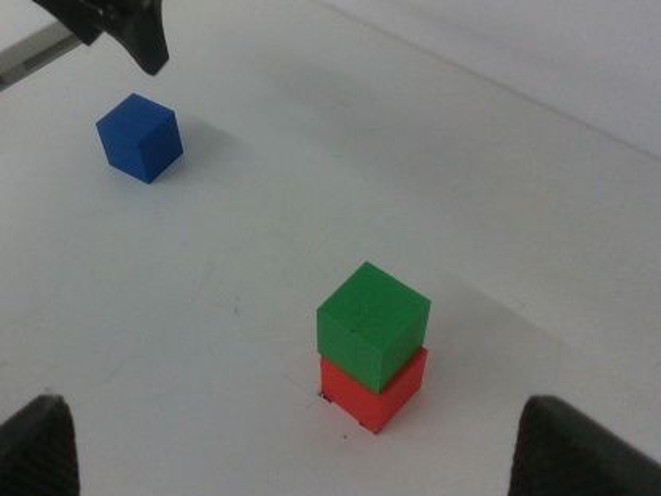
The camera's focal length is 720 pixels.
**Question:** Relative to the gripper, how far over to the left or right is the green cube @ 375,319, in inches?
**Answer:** Right by 2.4 in.

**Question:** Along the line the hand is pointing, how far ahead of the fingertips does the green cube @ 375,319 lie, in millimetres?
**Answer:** Approximately 281 mm.

